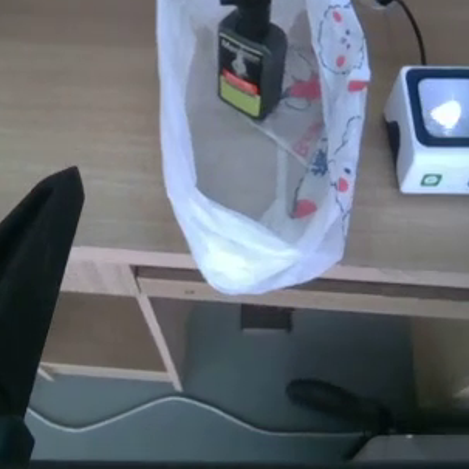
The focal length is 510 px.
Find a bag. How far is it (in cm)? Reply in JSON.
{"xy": [257, 177], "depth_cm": 48.0}
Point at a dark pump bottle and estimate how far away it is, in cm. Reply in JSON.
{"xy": [251, 37], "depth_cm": 44.6}
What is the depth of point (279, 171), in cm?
48.2
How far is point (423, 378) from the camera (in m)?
0.98
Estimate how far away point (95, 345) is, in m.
0.97
